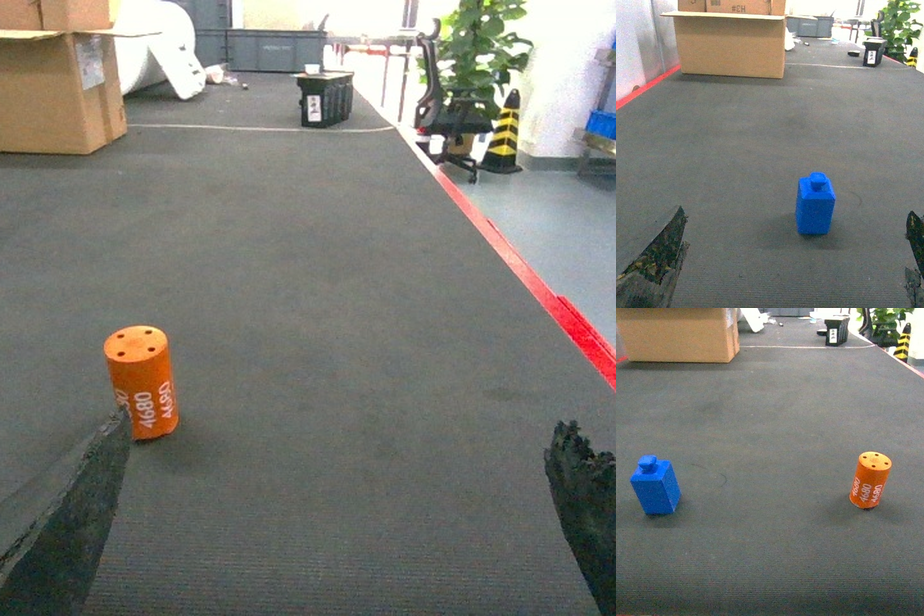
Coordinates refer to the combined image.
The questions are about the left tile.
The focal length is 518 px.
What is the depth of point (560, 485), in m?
0.097
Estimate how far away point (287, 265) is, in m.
0.684
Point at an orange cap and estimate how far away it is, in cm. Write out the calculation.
Location: (142, 384)
Edge pixels: (133, 326), (150, 439)
Span in pixels = √((150 − 133)² + (439 − 326)²) = 114 px
Real span ≈ 8.7 cm
Depth = focal length × real span ÷ span in pixels = 518 × 8.7 ÷ 114 = 39.5 cm
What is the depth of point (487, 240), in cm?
77.6
